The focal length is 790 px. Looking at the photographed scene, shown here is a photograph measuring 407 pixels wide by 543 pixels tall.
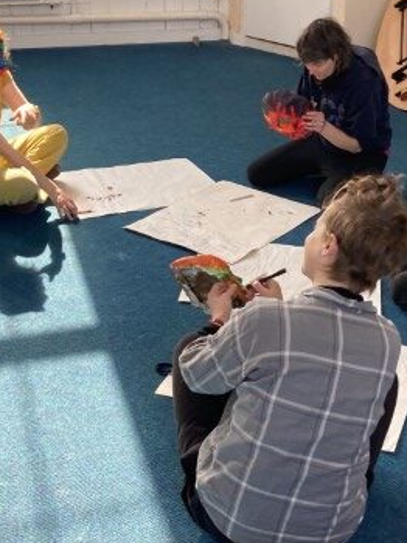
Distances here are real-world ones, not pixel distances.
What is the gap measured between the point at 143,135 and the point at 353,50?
1.11 m

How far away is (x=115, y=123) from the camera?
3.71 metres

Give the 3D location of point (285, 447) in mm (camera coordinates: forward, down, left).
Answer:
(1289, 291, -135)

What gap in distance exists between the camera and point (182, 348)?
1.66 meters

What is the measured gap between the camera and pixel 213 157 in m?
3.35

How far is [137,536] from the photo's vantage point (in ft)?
5.06

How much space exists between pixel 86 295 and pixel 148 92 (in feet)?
6.82

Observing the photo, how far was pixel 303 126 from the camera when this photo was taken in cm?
280

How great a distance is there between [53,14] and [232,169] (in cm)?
228

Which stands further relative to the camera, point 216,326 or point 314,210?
point 314,210

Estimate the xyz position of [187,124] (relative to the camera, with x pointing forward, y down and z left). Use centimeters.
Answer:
(372, -67, 7)

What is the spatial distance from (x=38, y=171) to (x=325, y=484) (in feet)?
5.79

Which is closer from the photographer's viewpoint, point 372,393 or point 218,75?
point 372,393

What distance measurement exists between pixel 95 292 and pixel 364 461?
1202 millimetres

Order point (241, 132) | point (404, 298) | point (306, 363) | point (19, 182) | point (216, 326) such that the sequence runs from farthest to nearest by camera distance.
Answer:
point (241, 132) > point (19, 182) > point (404, 298) > point (216, 326) > point (306, 363)

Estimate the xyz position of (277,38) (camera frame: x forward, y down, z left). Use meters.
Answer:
(4.94, -1.42, -0.45)

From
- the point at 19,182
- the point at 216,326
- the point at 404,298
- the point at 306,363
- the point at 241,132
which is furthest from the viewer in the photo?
the point at 241,132

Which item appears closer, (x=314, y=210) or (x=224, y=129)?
(x=314, y=210)

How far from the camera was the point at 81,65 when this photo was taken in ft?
15.2

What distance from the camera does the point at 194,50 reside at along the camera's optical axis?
5021mm

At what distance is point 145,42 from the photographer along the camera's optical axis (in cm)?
514

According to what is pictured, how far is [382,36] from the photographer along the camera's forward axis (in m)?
4.30

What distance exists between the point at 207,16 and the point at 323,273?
4209 mm
